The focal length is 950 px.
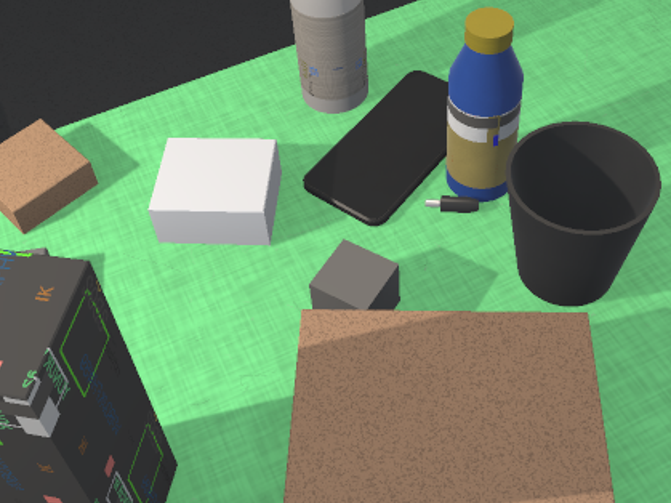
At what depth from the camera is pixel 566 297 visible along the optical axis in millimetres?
616

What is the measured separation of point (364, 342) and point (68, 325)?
0.204 meters

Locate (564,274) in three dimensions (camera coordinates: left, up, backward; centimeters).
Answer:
(-14.0, -1.4, -59.1)

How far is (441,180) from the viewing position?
70.0 centimetres

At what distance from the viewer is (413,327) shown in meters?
0.565

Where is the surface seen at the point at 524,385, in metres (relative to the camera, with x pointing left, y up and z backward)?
(-0.105, -0.073, -0.538)

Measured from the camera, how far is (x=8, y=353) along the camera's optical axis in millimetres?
391

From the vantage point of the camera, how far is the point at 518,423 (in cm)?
52.5

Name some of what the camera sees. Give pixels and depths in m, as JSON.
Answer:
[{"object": "cup", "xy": [577, 196], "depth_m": 0.637}, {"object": "box", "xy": [216, 191], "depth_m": 0.657}, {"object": "phone", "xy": [386, 151], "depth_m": 0.710}]

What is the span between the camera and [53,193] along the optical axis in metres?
0.691

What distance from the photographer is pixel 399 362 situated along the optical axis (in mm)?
552

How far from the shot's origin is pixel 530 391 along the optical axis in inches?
21.09
